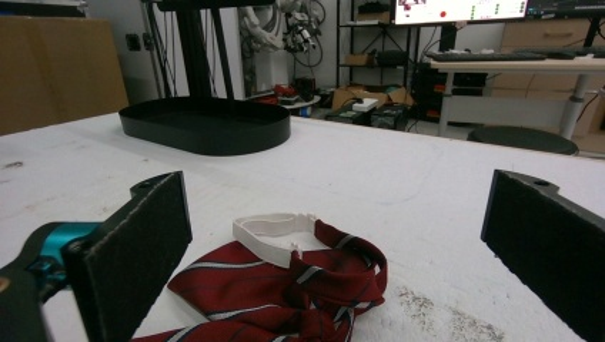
The camera's distance to the tray at 207,124 comes out to 50.5 cm.
The camera's distance to the spot at 364,294 comes out to 13.4 cm.
The camera's distance to the spot at 47,146 comes out to 42.9 cm.
The camera's distance to the spot at 239,40 comes out to 264.6 cm.
The camera's distance to the spot at 470,80 comes out to 229.0 cm.
The camera's distance to the spot at 400,46 comes out to 320.1 cm.
The camera's distance to the spot at 204,61 comes out to 144.0 cm.
